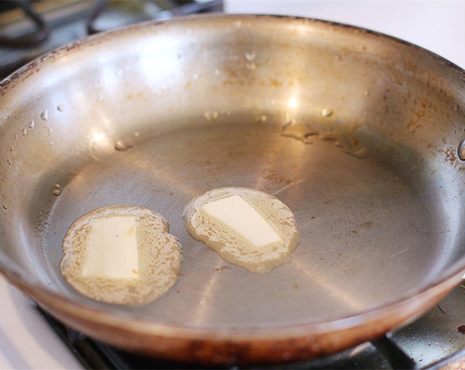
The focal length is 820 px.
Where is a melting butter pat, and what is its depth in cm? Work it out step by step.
Location: (243, 227)
Endpoints: (186, 206), (297, 245)
Size in pixels = √((297 - 186)² + (245 - 206)²) = 118 px
Physical size ≈ 6.2 cm
Depth = focal length × physical size / size in pixels = 820 × 6.2 / 118 = 43.1 cm
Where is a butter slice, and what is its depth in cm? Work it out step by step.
Location: (242, 220)
Endpoints: (211, 201), (280, 241)
Size in pixels = √((280 - 211)² + (241 - 201)²) = 80 px
Physical size ≈ 4.2 cm
Depth = focal length × physical size / size in pixels = 820 × 4.2 / 80 = 43.0 cm
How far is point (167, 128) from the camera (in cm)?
52.0
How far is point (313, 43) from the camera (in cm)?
51.9
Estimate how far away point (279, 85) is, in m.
0.53
